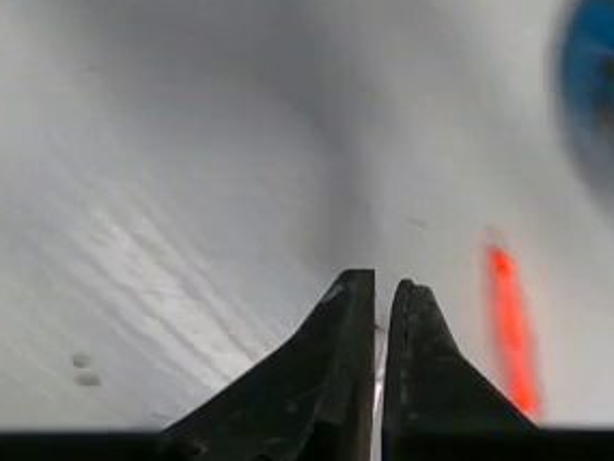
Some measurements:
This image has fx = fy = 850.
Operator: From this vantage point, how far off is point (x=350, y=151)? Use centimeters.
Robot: 17 cm or so.
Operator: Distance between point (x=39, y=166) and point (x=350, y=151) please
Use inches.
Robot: Around 2 in, point to point.
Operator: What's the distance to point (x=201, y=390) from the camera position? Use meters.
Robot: Point (x=201, y=390) sits about 0.19 m away.
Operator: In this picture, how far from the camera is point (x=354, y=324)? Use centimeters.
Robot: It's 12 cm away.
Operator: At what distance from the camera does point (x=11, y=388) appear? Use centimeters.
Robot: It's 19 cm away.
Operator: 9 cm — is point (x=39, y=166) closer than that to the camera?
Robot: no
